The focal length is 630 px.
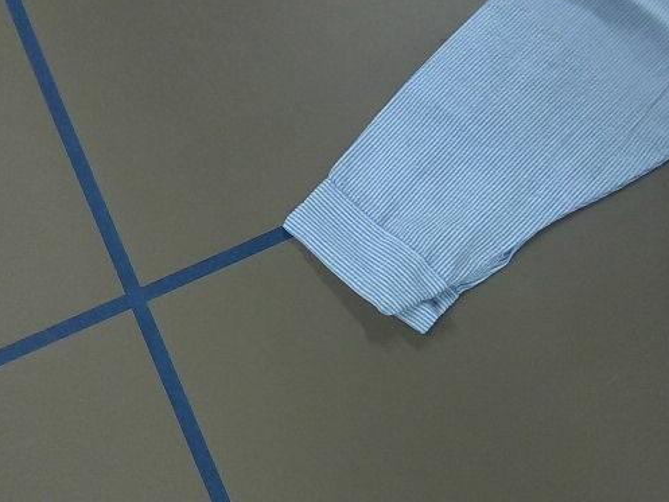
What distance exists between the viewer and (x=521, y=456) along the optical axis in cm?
37.7

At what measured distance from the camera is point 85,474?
36.8 cm

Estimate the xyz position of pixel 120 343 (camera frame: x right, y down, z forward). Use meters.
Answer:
(-0.132, 0.057, 0.386)

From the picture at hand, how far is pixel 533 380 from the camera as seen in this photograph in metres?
0.388

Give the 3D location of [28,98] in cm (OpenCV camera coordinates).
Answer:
(-20.3, -10.1, 42.1)

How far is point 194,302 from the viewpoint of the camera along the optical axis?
393 mm

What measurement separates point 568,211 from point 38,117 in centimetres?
35.4

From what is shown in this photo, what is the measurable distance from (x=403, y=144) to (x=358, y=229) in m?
0.066

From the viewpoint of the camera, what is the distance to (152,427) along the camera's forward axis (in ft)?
1.230

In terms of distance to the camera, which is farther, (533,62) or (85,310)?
(533,62)

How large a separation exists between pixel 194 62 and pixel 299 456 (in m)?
0.269

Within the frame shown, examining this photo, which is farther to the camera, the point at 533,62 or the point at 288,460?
the point at 533,62

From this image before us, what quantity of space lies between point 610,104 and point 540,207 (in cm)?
9.1

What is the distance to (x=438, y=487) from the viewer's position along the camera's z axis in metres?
0.371

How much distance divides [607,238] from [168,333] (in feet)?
0.950

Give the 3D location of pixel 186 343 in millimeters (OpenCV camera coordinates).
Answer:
(-92, 58, 387)

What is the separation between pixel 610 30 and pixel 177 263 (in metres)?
0.336

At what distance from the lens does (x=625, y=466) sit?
377 millimetres

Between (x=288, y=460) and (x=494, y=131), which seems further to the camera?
(x=494, y=131)

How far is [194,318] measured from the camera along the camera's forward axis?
39.1 cm

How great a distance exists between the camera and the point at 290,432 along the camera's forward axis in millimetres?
376
